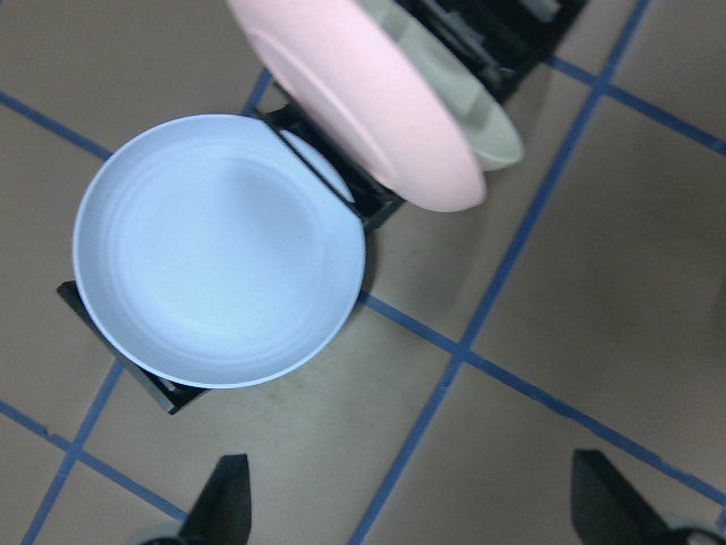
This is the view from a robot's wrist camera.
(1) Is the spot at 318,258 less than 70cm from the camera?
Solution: Yep
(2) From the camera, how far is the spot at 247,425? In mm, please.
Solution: Approximately 406mm
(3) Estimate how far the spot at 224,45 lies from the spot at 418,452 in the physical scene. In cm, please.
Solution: Approximately 33.8cm
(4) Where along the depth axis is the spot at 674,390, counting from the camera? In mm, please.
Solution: Approximately 384mm
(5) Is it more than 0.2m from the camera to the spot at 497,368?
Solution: Yep
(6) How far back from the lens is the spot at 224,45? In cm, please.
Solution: Approximately 38.9cm
